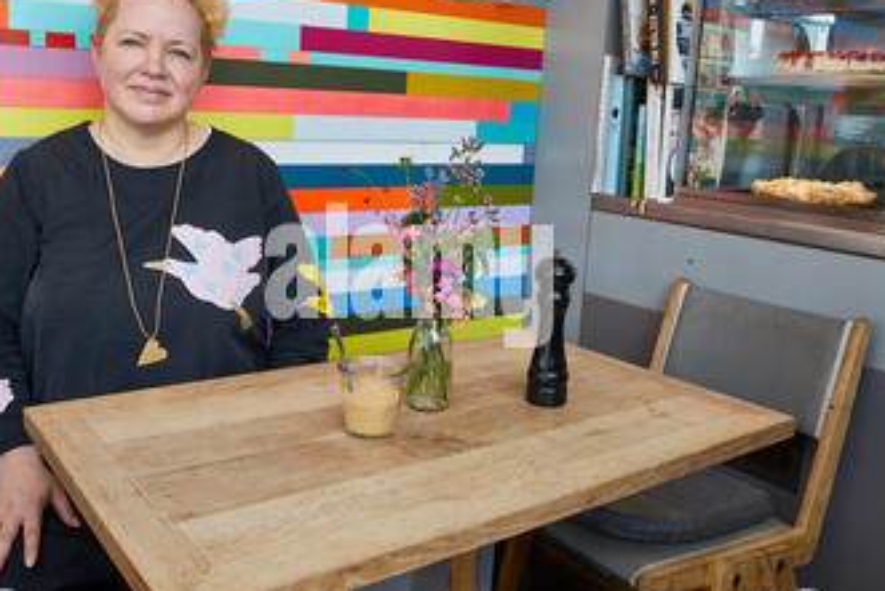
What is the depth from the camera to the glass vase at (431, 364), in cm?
136.7
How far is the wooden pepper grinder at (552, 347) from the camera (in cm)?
141.3
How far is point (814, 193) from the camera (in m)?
2.088
